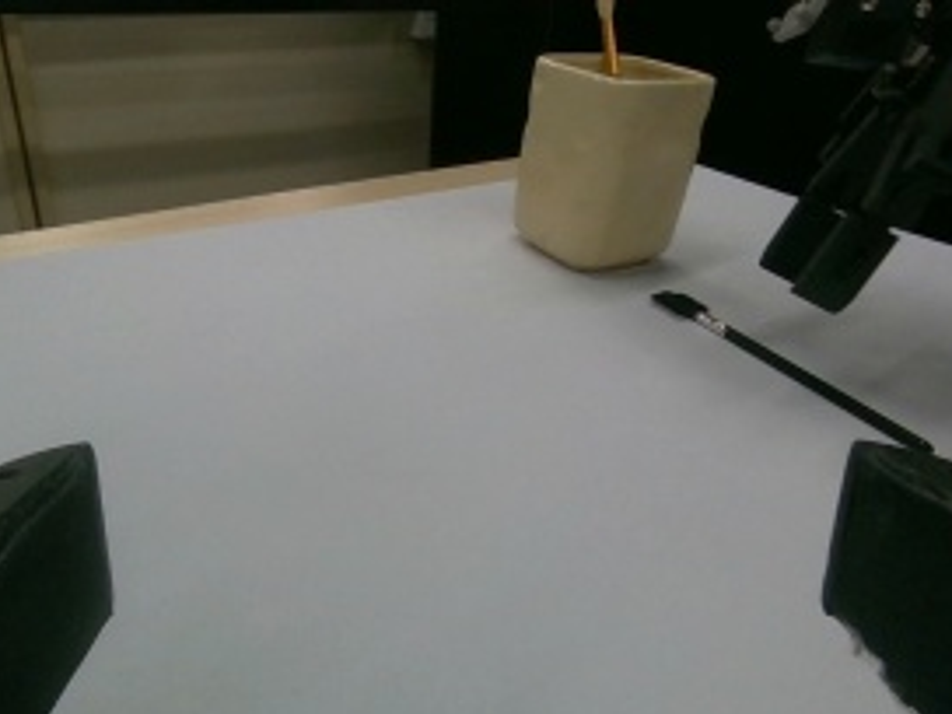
Do you know how wide the cup seen at <614, 131> is? A rough figure will do. Use a full sentence.
For the cup seen at <614, 131>, the width is 10 cm.

Say the depth of the cup seen at <614, 131>. A rough figure will do. Use a full sentence.
The cup seen at <614, 131> appears at a camera distance of 41 cm.

